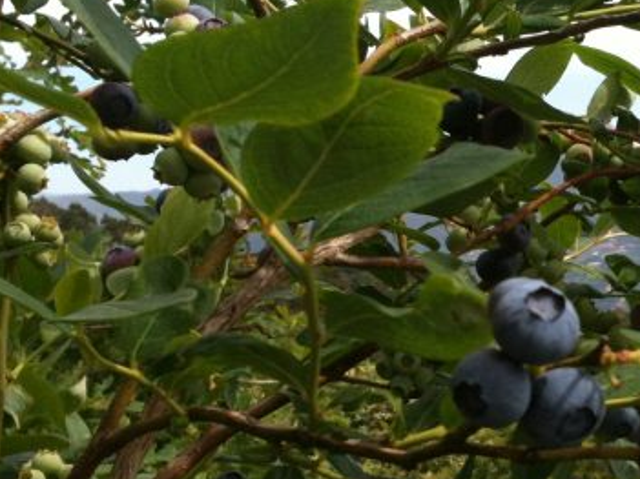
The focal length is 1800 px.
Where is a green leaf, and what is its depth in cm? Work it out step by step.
Location: (258, 68)
Opposite edges: (139, 93), (356, 46)
Span in the image = sqrt((356 - 139)^2 + (93 - 46)^2) = 222 px
True span: about 3.1 cm
Distance = focal length * true span / span in the image = 1800 * 3.1 / 222 = 25.1 cm
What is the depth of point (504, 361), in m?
0.28
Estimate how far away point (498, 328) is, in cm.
27.8
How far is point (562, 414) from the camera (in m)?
0.29
